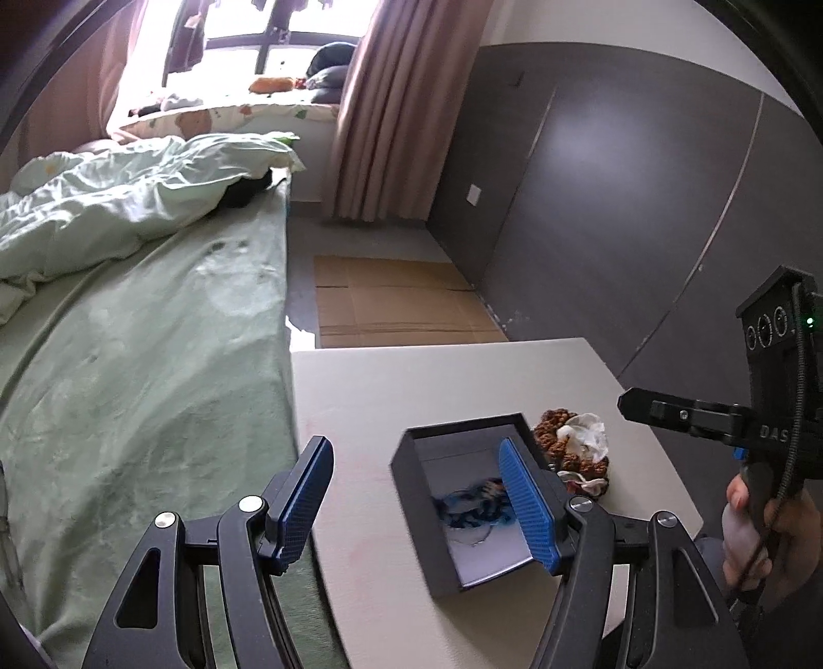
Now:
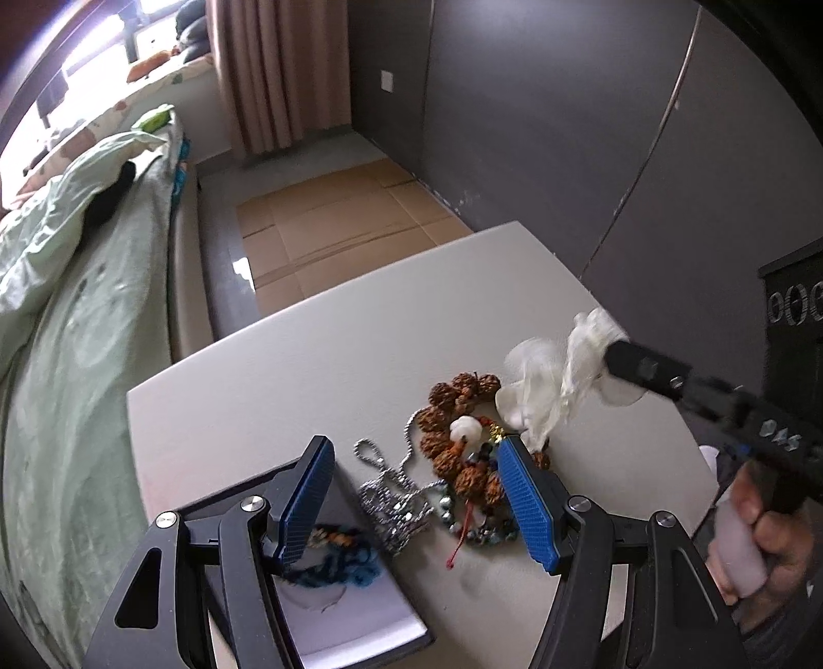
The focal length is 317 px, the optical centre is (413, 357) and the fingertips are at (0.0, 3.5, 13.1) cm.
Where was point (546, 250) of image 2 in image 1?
[599, 359]
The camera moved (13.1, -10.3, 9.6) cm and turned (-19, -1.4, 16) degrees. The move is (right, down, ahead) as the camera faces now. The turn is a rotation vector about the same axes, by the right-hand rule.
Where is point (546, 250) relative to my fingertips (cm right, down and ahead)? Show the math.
Same point in image 1: (599, 359)
Lens distortion: large, but it mostly cancels out here
Without the rotation = (599, 359) rotated by (19, 1.4, -16) degrees = (603, 191)
Shift in y = 191 - 250 = -59 px
Pixels from centre = 191 - 357 = -166 px
Depth = (focal length * move down - pixels from centre * move ahead) / shift = (317 * (-10.3) - (-166) * 9.6) / (-59) = (-3265.1 - (-1593.6)) / (-59) = -1671.5 / (-59) = 28.3 cm
Right of the camera ≈ 13.2 cm
Down from the camera ≈ -10.6 cm
From the fingertips = (right, down, depth) - fingertips = (13.2, -10.6, 28.3) - (0.0, 3.5, 13.1) = (13.2, -14.1, 15.2) cm
Is that point where the fingertips would close? no
